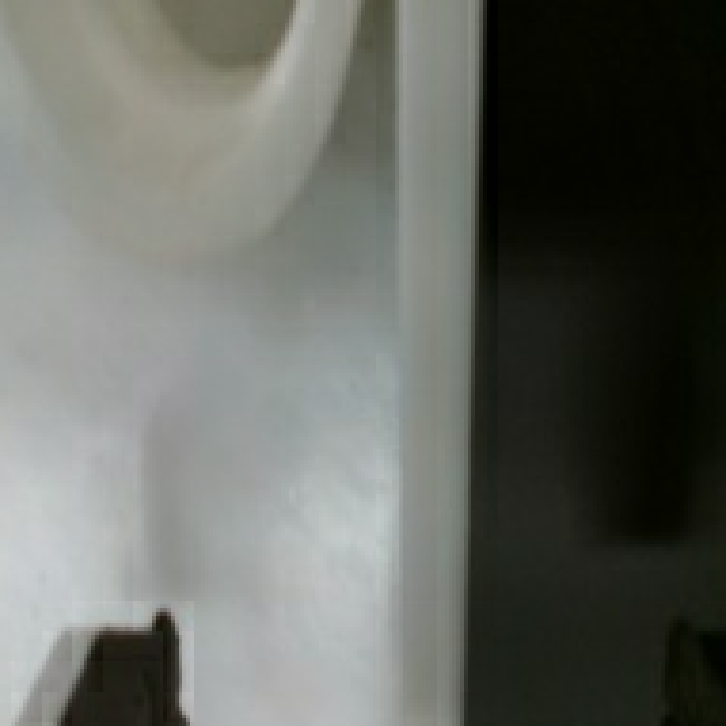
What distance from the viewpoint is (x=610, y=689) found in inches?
4.28

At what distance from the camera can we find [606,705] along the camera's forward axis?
110 mm

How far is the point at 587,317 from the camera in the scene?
93 millimetres

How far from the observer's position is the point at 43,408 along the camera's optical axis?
10.1 centimetres

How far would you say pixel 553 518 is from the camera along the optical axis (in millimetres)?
101

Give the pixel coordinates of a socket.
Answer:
[218, 47]

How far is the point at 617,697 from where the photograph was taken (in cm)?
10.9

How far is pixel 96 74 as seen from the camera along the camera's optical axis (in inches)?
3.21

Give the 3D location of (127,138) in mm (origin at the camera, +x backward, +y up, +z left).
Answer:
(-82, 17, 32)

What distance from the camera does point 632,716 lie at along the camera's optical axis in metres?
0.110

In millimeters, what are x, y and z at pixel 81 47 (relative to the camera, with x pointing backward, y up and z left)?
(-81, 24, 37)

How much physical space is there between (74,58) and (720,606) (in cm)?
11.3
